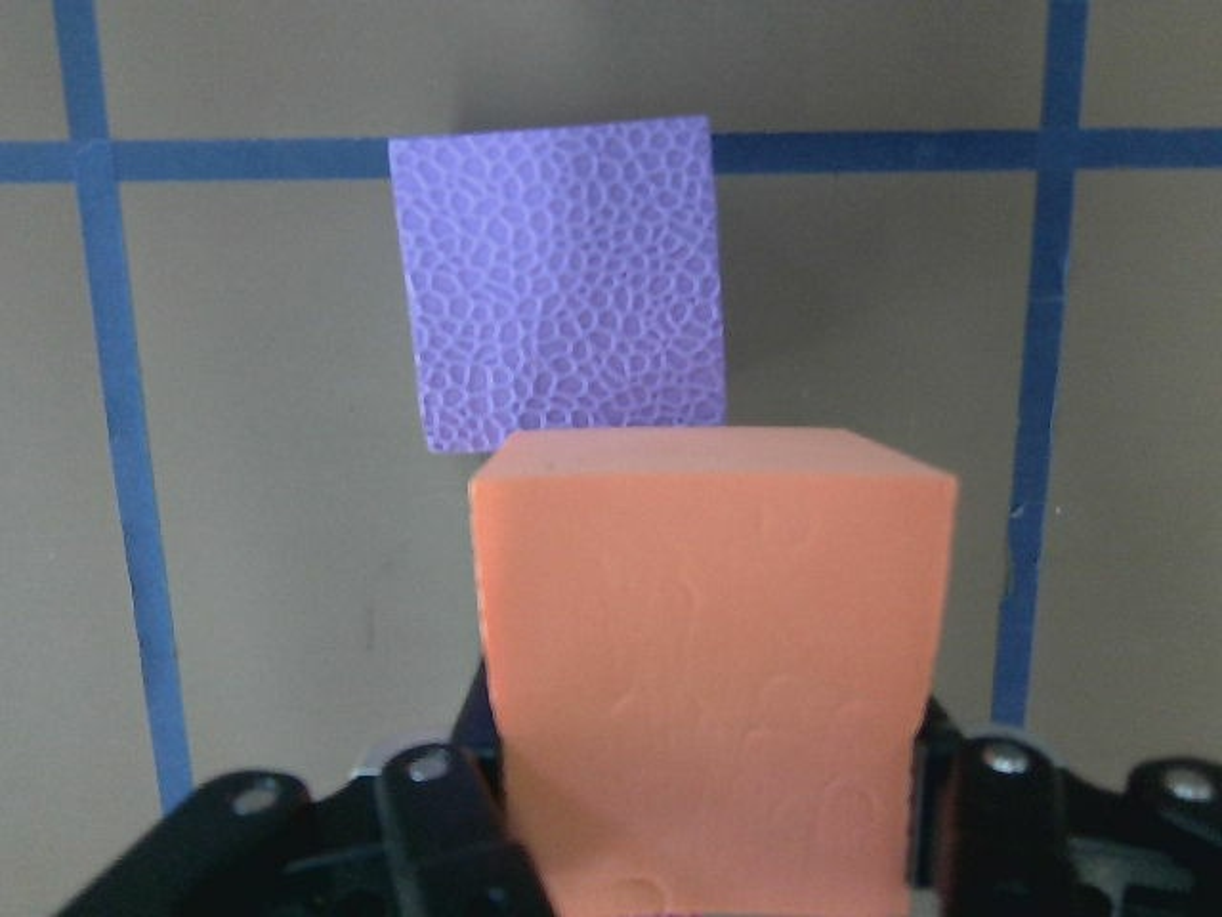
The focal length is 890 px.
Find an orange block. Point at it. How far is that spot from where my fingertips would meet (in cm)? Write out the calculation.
Where the fingertips would meet: pixel (690, 672), depth ~ 15.9 cm
Orange block: pixel (711, 602), depth ~ 11.9 cm
Ahead = object depth - fingertip depth = 11.9 - 15.9 = -4.0 cm
Right of the fingertips ~ 0.0 cm
Down from the fingertips ~ -1.9 cm
Straight-line distance = sqrt(ahead**2 + right**2 + down**2) = sqrt((-4.0)**2 + 0.0**2 + (-1.9)**2) = 4.4 cm
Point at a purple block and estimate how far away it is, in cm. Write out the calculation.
Position in the image: (562, 247)
Edge pixels: (410, 298), (716, 270)
Apparent size = sqrt((716 - 410)**2 + (298 - 270)**2) = 307 px
Real size ~ 5.7 cm
Distance = focal length * real size / apparent size = 890 * 5.7 / 307 = 16.5 cm
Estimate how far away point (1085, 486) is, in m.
0.243
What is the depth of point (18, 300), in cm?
22.2
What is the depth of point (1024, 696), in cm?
25.7
